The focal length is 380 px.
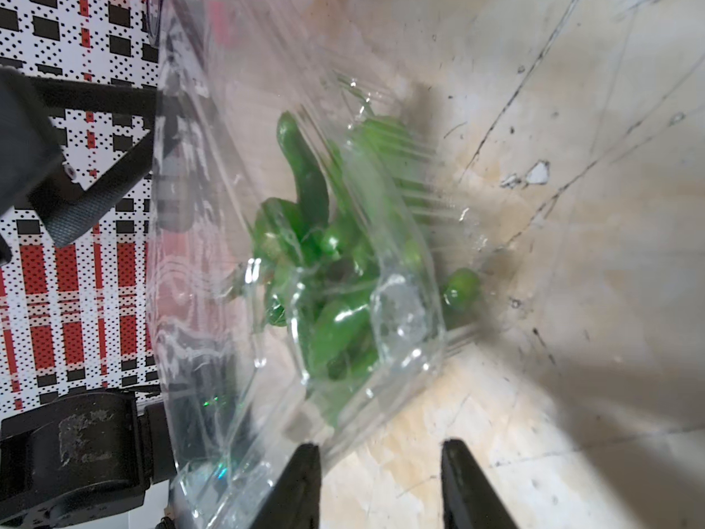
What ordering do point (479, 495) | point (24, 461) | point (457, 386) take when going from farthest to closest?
point (24, 461)
point (457, 386)
point (479, 495)

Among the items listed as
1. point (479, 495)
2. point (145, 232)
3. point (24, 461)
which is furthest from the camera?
point (145, 232)

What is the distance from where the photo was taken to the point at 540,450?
0.108 meters

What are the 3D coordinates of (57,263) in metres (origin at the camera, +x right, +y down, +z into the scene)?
(-0.395, -0.002, 0.532)

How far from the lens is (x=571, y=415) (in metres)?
0.100

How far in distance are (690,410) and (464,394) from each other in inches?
2.53

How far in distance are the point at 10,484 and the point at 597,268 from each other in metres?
0.373

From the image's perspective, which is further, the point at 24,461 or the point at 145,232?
the point at 145,232

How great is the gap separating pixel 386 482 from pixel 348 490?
3.7 centimetres

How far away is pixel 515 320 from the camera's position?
11.3 centimetres

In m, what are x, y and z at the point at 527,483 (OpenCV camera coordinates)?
(0.054, 0.063, 0.112)

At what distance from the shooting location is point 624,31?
8.5 cm

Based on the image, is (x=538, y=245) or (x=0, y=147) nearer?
(x=0, y=147)

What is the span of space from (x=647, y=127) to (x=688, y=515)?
0.082 m

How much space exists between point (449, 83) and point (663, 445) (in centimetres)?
11.5

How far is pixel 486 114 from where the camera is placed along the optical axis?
0.387 ft

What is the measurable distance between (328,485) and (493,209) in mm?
177

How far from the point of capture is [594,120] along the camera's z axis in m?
0.091

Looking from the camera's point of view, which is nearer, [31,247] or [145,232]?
[31,247]

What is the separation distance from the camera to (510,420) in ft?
0.382

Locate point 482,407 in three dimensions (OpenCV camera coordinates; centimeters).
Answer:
(4.4, 4.5, 12.6)

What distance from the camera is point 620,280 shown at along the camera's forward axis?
3.48 inches

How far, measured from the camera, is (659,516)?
0.084 metres
